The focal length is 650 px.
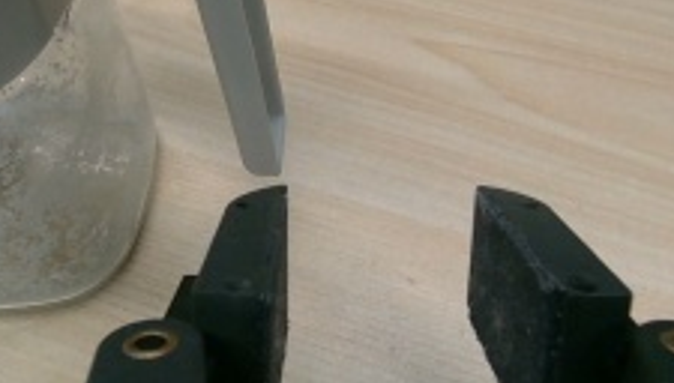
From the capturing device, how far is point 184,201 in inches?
6.97

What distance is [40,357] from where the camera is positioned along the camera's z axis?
0.491ft

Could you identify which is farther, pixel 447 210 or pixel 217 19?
pixel 447 210

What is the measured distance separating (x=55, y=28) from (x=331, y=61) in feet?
0.347

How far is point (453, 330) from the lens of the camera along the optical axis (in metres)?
0.155

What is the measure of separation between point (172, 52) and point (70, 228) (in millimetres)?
87

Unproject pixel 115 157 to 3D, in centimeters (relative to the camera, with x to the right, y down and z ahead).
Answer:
(-5.2, -0.8, 15.2)

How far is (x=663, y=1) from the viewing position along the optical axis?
0.231 metres

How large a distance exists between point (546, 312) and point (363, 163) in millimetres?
116

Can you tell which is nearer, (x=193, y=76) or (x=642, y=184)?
(x=642, y=184)

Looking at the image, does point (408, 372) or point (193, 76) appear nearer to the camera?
point (408, 372)

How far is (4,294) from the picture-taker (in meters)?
0.149

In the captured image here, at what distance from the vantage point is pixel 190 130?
193mm

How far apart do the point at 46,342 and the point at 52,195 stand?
3.9cm

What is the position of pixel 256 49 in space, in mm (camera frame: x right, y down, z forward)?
(-17, -31, 140)

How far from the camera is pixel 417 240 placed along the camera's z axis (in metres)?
0.170

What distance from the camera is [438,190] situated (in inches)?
7.09

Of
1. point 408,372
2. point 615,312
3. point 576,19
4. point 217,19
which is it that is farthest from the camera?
point 576,19

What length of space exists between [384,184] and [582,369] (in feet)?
0.364

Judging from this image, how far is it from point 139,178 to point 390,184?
6.7 cm

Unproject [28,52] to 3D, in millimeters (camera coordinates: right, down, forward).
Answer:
(-55, -25, 114)

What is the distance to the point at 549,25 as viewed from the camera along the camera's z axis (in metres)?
0.223

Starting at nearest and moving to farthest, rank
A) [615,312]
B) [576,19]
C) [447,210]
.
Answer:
[615,312]
[447,210]
[576,19]
